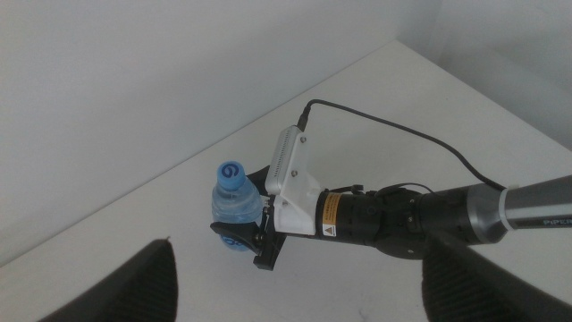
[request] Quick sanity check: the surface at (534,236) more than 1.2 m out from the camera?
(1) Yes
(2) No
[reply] 2
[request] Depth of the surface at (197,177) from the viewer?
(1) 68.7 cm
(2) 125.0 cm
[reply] 1
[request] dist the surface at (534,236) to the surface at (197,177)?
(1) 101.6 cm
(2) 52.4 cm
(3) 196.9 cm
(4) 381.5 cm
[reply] 2
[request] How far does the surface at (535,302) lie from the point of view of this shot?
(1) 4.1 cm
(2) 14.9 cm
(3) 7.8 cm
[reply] 3
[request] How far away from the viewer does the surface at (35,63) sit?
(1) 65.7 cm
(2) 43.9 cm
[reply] 2
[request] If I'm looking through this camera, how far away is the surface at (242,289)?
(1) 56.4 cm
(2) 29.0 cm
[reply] 1
